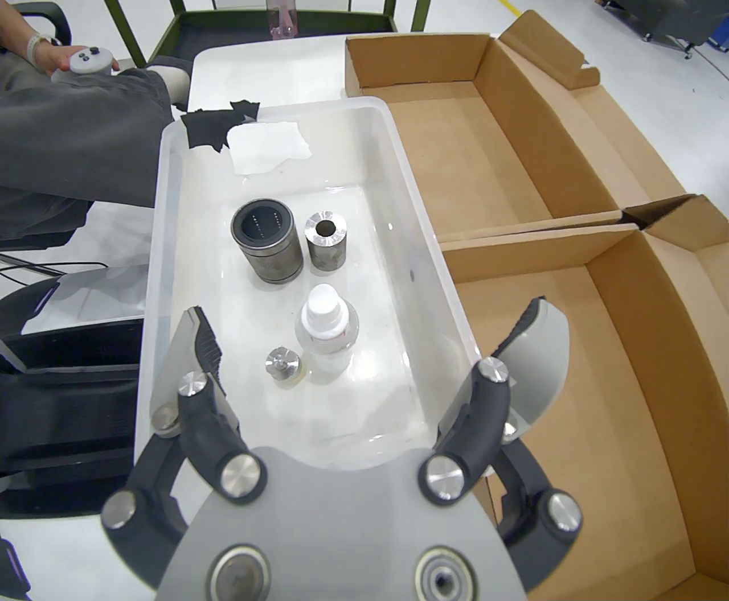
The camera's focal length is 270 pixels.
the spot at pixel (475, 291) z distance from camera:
11.1 inches
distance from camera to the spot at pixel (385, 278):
11.3 inches
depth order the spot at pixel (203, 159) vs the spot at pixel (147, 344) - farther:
the spot at pixel (203, 159)
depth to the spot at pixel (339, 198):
12.8 inches
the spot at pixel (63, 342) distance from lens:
19.0 inches
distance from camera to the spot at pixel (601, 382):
9.9 inches
